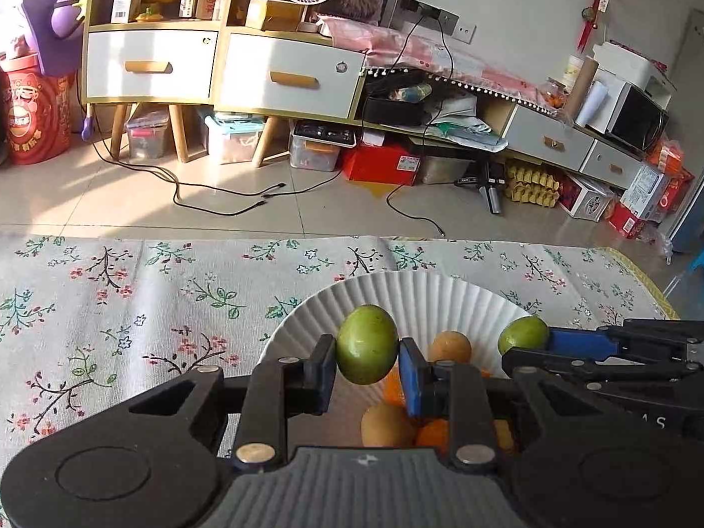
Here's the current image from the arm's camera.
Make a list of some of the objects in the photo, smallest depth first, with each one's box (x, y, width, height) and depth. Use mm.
1. orange fruit: [415, 418, 35, 35]; 159 mm
2. brown round fruit: [361, 403, 55, 45]; 160 mm
3. orange fruit: [383, 364, 23, 44]; 179 mm
4. brown round fruit: [427, 330, 45, 34]; 202 mm
5. white plate: [260, 271, 268, 175]; 233 mm
6. clear plastic storage box: [126, 110, 44, 50]; 866 mm
7. clear plastic storage box: [200, 110, 66, 54]; 967 mm
8. clear plastic storage box: [290, 134, 51, 38]; 1059 mm
9. red box: [342, 141, 78, 45]; 1115 mm
10. microwave: [586, 69, 82, 84]; 1178 mm
11. red box: [659, 169, 35, 44]; 1382 mm
12. red box: [608, 202, 37, 37]; 1529 mm

